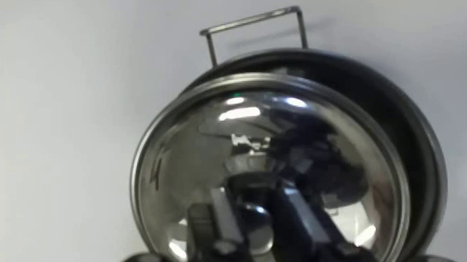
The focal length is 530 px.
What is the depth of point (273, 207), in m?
0.166
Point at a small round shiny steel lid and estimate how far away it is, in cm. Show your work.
Position in the image: (261, 121)
Endpoints: (133, 165), (403, 170)
Size in pixels = sqrt((403 - 133)^2 + (170 - 165)^2) = 270 px
Real size: about 9.3 cm
Distance = focal length * real size / size in pixels = 530 * 9.3 / 270 = 18.3 cm
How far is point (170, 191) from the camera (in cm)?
19.7
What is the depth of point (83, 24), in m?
0.233
